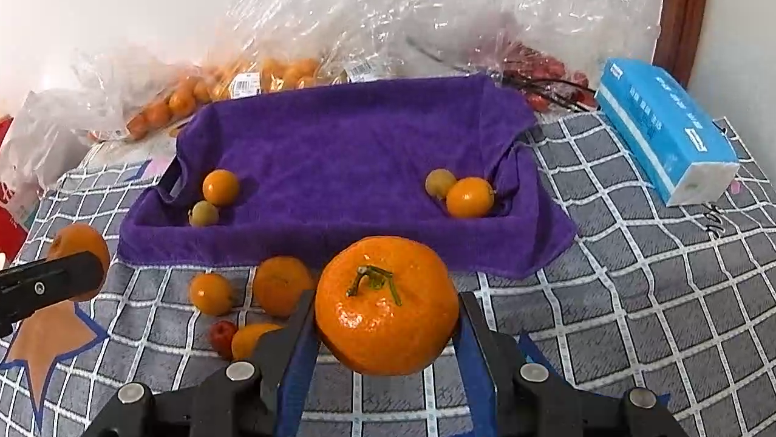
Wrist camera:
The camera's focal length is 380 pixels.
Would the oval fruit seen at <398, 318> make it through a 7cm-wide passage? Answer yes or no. Yes
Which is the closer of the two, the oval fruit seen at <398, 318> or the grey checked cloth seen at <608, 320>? The oval fruit is nearer.
